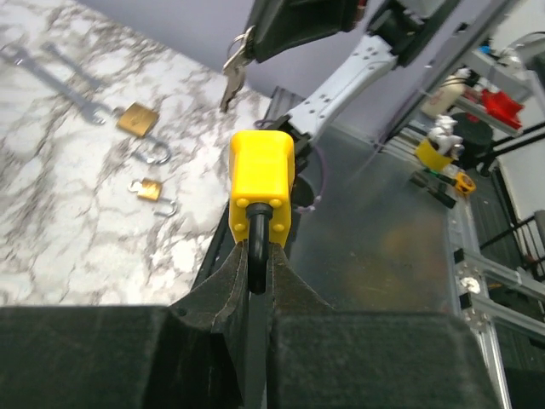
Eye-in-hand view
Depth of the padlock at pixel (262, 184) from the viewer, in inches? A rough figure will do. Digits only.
5
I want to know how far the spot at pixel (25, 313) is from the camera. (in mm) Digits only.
34
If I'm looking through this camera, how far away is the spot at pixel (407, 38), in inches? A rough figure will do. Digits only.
20
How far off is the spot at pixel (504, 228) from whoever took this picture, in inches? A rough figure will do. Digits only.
94
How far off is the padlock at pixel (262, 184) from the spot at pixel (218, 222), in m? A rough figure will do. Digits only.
0.46
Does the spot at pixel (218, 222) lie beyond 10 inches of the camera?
Yes
